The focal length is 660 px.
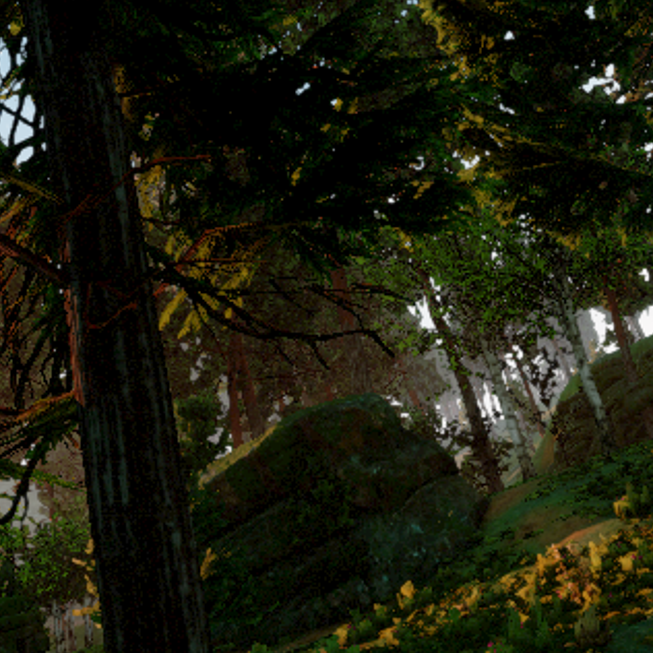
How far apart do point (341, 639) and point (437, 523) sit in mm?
4648

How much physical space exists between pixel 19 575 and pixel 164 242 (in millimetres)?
22861

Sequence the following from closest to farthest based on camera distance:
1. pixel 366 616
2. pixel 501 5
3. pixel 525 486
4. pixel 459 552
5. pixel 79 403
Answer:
pixel 79 403 < pixel 501 5 < pixel 366 616 < pixel 459 552 < pixel 525 486

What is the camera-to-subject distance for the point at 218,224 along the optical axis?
10.7ft

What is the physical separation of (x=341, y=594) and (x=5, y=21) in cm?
1398

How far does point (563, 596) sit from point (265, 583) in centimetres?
829

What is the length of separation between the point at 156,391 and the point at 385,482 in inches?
591

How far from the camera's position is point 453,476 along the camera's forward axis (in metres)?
17.6

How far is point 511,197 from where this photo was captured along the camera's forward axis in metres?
8.94

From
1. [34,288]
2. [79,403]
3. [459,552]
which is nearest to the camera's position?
[79,403]

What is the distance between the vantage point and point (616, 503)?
1201cm

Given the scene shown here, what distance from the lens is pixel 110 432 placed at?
4.79ft

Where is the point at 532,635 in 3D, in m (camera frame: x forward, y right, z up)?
(6.60, 2.12, -3.15)

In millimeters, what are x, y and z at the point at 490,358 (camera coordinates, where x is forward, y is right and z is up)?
(32765, 8477, -1623)

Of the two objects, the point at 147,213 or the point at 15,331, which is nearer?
the point at 15,331

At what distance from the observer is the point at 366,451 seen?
1670cm

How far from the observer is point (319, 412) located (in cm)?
1654

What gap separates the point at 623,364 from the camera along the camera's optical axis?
41.8 meters

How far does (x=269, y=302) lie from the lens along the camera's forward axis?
35.0 m

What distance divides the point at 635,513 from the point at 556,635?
585cm

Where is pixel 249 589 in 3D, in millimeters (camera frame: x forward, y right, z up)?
(7874, -788, -2953)

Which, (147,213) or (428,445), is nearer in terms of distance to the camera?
(147,213)

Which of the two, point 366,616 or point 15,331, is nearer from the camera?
point 15,331
